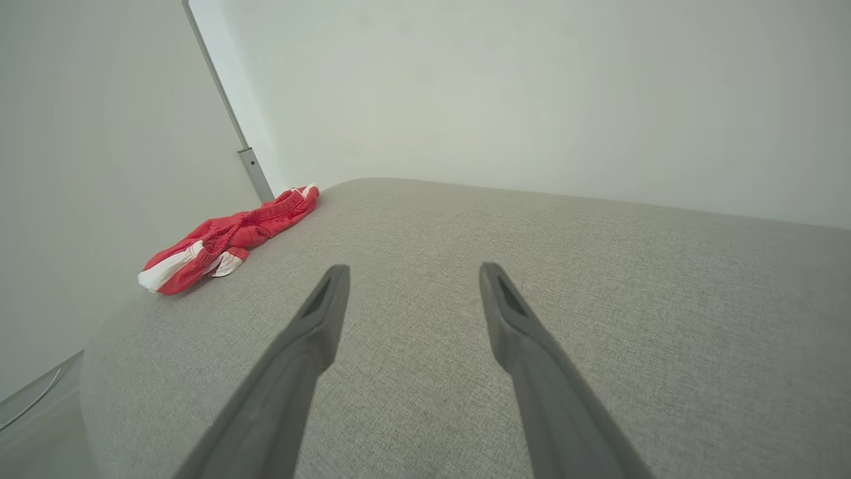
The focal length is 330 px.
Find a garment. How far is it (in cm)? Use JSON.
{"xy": [226, 240], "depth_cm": 39.5}
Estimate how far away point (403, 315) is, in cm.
25.3
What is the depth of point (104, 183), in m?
0.750
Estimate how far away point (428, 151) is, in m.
0.690
